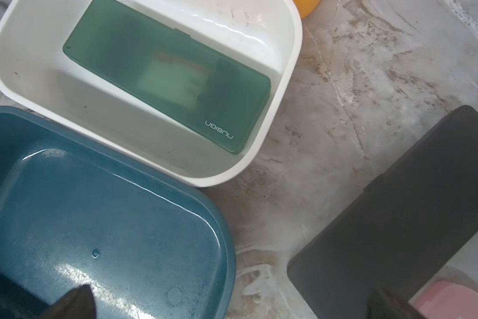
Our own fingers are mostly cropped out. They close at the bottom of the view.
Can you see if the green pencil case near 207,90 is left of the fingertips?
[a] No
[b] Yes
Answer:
b
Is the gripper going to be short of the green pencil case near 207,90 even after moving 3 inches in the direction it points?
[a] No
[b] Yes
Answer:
b
